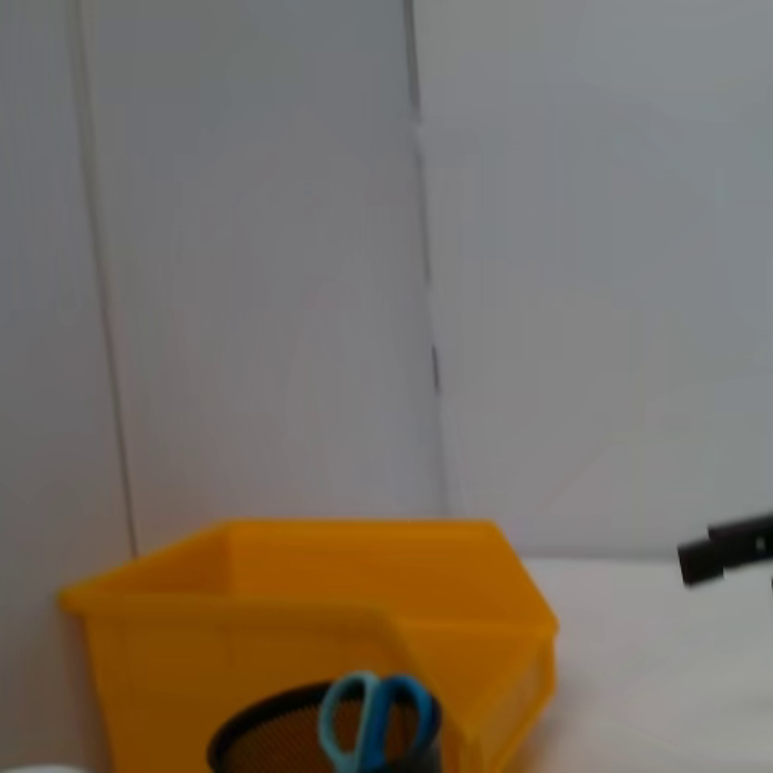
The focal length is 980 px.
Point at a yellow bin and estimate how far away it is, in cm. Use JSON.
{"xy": [253, 611], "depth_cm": 45.4}
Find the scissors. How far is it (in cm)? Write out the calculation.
Pixel: (377, 693)
Endpoints: (319, 741), (428, 692)
Apparent span = √((428 − 319)² + (741 − 692)²) = 120 px
True span ≈ 4.4 cm
Distance = focal length × true span / apparent span = 980 × 4.4 / 120 = 35.9 cm
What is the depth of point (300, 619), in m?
0.45
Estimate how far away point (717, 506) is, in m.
0.84
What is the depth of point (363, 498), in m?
0.78
